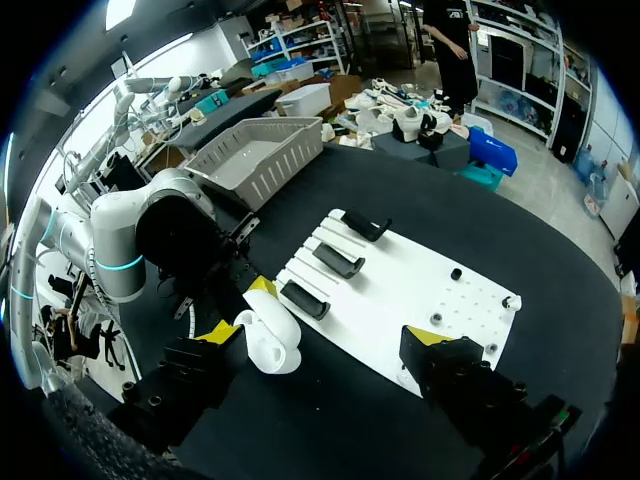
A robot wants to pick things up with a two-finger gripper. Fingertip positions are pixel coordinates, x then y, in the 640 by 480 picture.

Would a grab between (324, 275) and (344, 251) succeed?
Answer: Yes

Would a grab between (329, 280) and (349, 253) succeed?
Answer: Yes

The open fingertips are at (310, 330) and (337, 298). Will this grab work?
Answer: Yes

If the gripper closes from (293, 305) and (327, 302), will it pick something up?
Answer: No

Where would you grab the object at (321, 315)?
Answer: [[299, 318], [320, 290]]

